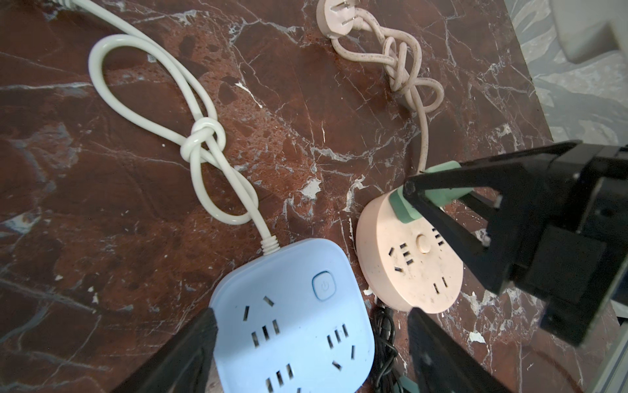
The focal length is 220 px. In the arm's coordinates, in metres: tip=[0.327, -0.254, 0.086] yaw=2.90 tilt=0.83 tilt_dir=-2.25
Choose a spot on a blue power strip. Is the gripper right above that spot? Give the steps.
Blue power strip: pixel (292, 323)
Going straight down, the gripper lands at: (279, 304)
Error right in the picture ≈ 0.009 m
Error up in the picture ≈ -0.011 m
Picture right, in the arm's axes = (cos(yaw), sin(yaw)) = (cos(2.90), sin(2.90)) = (-0.971, 0.239)
Picture up, in the arm's axes = (-sin(yaw), cos(yaw)) = (-0.239, -0.971)
Move = error right · picture right + error up · picture up = 0.009 · (-0.971, 0.239) + (-0.011) · (-0.239, -0.971) = (-0.006, 0.013) m
New position = tip + move = (0.327, -0.254) + (-0.006, 0.013) = (0.321, -0.241) m
Length of the move = √((-0.006)² + 0.013²) = 0.014 m
Lined up (within 0.02 m)? 0.014 < 0.02, so yes
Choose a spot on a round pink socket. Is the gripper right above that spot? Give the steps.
Round pink socket: pixel (418, 269)
Going straight down, the gripper lands at: (279, 304)
Error right in the picture ≈ 0.123 m
Error up in the picture ≈ 0.016 m
Picture right, in the arm's axes = (cos(yaw), sin(yaw)) = (cos(2.90), sin(2.90)) = (-0.971, 0.239)
Picture up, in the arm's axes = (-sin(yaw), cos(yaw)) = (-0.239, -0.971)
Move = error right · picture right + error up · picture up = 0.123 · (-0.971, 0.239) + 0.016 · (-0.239, -0.971) = (-0.123, 0.014) m
New position = tip + move = (0.327, -0.254) + (-0.123, 0.014) = (0.204, -0.240) m
Length of the move = √((-0.123)² + 0.014²) = 0.124 m
Lined up (within 0.02 m)? 0.124 ≥ 0.02, so no
